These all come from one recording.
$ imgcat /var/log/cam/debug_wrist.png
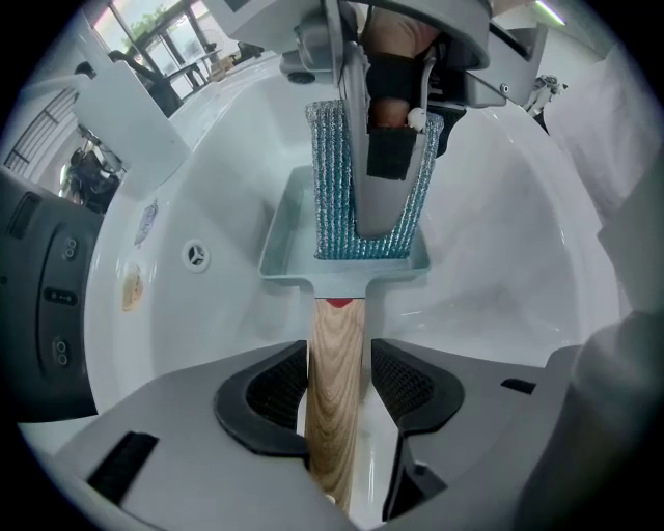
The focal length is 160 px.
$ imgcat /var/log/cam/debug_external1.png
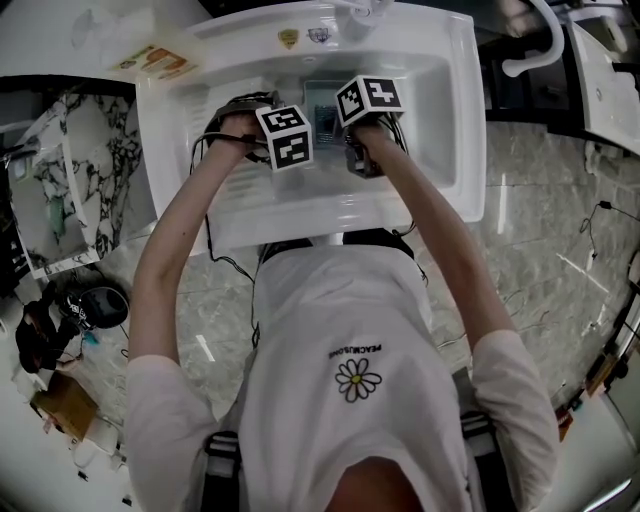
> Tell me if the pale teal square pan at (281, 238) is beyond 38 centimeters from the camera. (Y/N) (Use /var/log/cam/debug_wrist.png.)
N
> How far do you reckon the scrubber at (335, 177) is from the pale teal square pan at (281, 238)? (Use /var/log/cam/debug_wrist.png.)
11.4 centimeters
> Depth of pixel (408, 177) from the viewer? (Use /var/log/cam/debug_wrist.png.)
6.7 centimeters
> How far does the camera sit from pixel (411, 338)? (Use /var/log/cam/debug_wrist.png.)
14.8 centimeters
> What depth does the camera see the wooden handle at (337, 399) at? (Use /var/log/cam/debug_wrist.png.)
5.7 centimeters
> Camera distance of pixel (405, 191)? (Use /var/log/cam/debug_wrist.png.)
7.3 centimeters
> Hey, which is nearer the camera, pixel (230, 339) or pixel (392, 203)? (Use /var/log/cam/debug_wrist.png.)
Pixel (392, 203)
